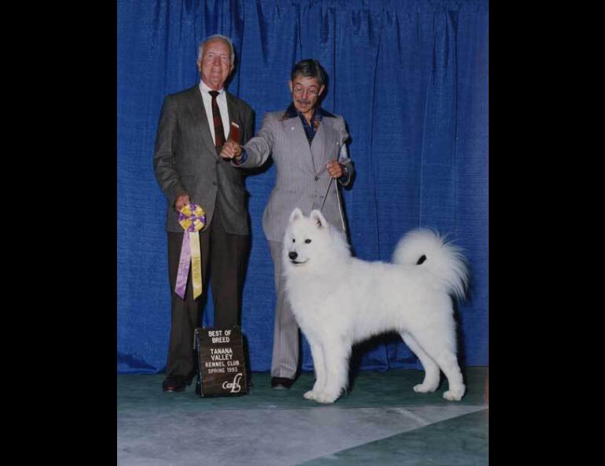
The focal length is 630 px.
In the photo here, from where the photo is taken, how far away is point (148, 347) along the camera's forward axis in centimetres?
495

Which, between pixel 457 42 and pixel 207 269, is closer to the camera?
pixel 207 269

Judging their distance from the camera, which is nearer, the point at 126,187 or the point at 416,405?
the point at 416,405

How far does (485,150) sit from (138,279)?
119 inches

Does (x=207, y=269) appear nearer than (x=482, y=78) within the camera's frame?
Yes

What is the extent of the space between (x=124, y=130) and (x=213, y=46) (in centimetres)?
106

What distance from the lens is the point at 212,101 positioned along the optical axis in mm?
4371

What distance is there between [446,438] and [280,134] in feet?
7.34

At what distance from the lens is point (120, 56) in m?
4.77

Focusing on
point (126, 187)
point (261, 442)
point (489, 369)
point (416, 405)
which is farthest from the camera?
point (126, 187)

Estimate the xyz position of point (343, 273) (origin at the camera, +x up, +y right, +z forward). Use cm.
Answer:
(-26, 27, 405)

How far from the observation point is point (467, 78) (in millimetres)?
5234

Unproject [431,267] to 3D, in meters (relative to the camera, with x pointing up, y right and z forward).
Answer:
(-0.23, 0.86, 4.20)

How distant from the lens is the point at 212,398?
159 inches

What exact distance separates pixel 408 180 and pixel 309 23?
150 cm

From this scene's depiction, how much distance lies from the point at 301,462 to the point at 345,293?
4.36 ft

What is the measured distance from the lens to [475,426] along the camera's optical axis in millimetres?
3502

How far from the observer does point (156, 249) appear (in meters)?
4.93

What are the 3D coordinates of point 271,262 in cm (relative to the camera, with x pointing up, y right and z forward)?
(-24, -25, 512)

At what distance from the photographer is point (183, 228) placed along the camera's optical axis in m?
4.24

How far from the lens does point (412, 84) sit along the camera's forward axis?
520 cm

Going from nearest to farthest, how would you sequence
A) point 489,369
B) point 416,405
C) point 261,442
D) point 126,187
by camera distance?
1. point 489,369
2. point 261,442
3. point 416,405
4. point 126,187

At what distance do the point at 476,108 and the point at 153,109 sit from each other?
262cm
